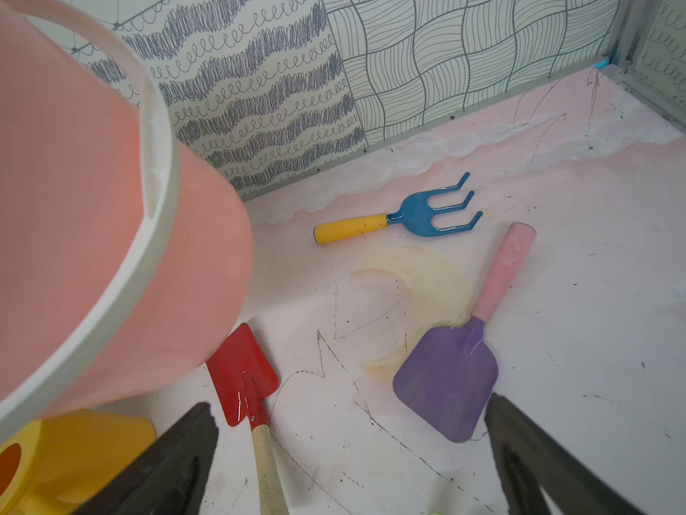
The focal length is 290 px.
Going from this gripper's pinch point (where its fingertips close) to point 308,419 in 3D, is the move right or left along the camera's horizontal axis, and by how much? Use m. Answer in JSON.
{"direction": "left", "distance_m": 0.037}

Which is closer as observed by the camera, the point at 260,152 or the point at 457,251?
the point at 457,251

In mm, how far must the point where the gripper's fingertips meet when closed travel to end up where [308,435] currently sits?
228

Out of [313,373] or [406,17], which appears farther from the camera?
[406,17]

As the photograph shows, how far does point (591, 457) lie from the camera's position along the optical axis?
0.212 m

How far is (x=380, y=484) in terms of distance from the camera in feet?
0.819

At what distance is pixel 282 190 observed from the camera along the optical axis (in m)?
0.504

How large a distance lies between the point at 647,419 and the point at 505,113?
1.208 ft

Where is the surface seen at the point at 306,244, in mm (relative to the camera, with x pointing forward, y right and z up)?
(421, -53, 18)

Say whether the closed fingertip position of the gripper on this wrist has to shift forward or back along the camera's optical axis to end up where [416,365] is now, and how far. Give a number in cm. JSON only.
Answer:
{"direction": "forward", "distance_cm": 17.4}

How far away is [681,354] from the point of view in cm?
22.2

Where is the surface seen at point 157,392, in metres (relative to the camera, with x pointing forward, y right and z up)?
(0.379, -0.241, -0.162)

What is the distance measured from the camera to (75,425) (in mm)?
274

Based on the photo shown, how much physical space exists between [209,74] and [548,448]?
1.608ft

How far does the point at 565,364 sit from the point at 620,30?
0.464 metres

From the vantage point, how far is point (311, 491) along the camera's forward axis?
0.264 metres

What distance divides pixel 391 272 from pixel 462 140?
22.3cm

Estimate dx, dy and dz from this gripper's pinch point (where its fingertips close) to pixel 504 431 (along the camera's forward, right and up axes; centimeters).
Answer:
(-1.0, 4.6, 0.1)

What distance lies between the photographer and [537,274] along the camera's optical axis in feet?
0.952

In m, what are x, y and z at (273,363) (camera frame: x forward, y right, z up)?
(0.342, -0.082, -0.116)

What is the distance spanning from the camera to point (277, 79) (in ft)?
1.347

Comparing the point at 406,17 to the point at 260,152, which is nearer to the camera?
the point at 406,17

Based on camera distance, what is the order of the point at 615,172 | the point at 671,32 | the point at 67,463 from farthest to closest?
the point at 671,32
the point at 615,172
the point at 67,463

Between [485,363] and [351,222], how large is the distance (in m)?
0.215

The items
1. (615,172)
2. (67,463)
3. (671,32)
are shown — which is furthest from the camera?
(671,32)

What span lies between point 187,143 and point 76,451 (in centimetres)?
39.3

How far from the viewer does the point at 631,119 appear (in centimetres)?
34.0
